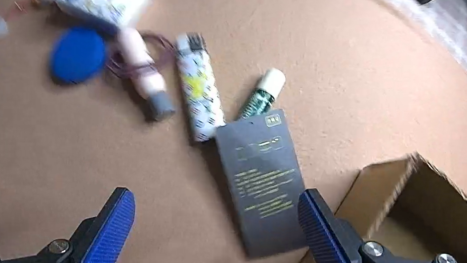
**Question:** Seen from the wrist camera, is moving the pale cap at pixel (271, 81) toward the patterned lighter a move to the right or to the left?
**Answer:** left

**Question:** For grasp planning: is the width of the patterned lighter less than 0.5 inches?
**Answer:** no

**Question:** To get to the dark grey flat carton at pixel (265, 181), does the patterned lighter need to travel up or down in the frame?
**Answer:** down

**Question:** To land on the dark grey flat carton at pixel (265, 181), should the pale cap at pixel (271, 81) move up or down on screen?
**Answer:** down

